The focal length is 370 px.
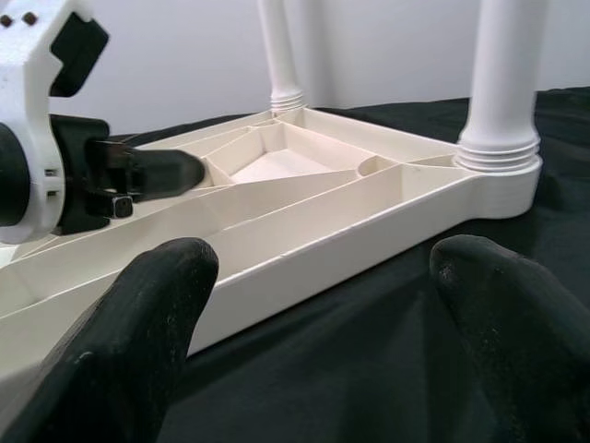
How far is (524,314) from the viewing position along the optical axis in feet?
0.218

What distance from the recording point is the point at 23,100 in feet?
0.519

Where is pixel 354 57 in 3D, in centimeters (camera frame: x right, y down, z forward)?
(8.4, -22.6, 52.8)

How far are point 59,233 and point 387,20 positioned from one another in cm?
47.7

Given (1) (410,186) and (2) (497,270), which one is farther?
(1) (410,186)

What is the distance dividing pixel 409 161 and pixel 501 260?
0.767ft

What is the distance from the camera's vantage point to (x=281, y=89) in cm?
50.3

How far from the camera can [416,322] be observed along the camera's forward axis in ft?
0.597

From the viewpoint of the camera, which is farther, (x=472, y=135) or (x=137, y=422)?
(x=472, y=135)

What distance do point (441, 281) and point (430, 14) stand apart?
1.611ft

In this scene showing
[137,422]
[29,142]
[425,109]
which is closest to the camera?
[137,422]

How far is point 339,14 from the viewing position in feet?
1.679

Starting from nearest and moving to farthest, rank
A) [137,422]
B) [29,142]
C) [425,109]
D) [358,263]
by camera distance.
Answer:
[137,422] → [29,142] → [358,263] → [425,109]

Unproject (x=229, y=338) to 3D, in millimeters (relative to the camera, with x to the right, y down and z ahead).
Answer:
(-34, 63, 195)

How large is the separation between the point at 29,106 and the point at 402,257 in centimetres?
20.5

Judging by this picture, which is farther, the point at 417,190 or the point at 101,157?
the point at 417,190

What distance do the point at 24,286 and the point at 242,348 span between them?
0.506 feet

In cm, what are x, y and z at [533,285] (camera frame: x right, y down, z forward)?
(4.3, 1.3, 6.7)

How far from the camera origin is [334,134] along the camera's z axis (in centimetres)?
40.2

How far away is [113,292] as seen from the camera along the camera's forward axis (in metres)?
0.068

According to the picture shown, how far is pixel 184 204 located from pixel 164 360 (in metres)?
0.204

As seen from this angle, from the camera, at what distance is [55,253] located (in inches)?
9.35

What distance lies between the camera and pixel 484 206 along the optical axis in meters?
0.245
